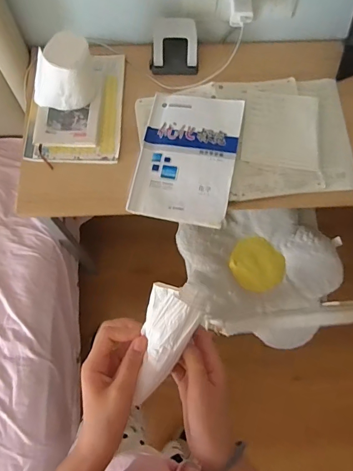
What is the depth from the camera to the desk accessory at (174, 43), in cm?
91.1
